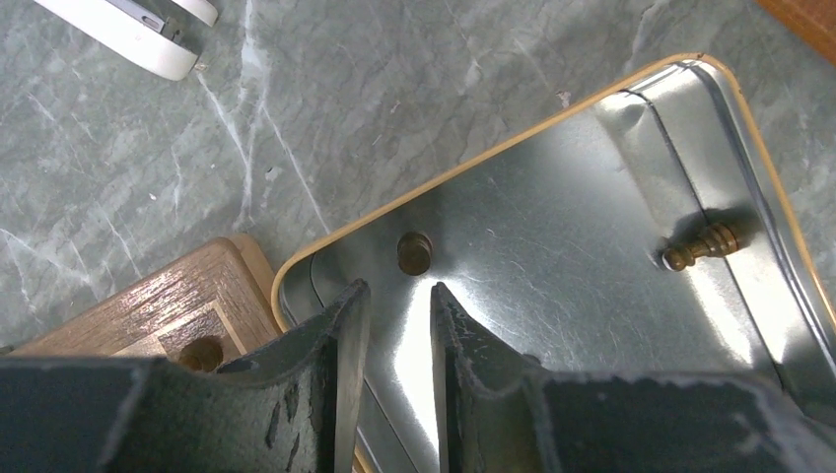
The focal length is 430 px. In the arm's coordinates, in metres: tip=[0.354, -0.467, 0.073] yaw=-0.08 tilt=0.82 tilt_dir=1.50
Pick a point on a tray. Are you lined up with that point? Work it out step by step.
Tray: at (549, 221)
Going straight down, the gripper lands at: (403, 278)
Error right in the image ≈ 0.068 m
Error up in the image ≈ 0.023 m
Image right, in the arm's axes = (cos(yaw), sin(yaw)) = (cos(-0.08), sin(-0.08)) = (0.997, -0.080)
Image up, in the arm's axes = (-sin(yaw), cos(yaw)) = (0.080, 0.997)
Move = error right * image right + error up * image up = 0.068 * (0.997, -0.080) + 0.023 * (0.080, 0.997) = (0.070, 0.017) m
Goal = tip + move = (0.354, -0.467) + (0.070, 0.017) = (0.424, -0.450) m
Length of the move = sqrt(0.070^2 + 0.017^2) = 0.072 m
Lined up (within 0.02 m)? 0.072 >= 0.02, so no
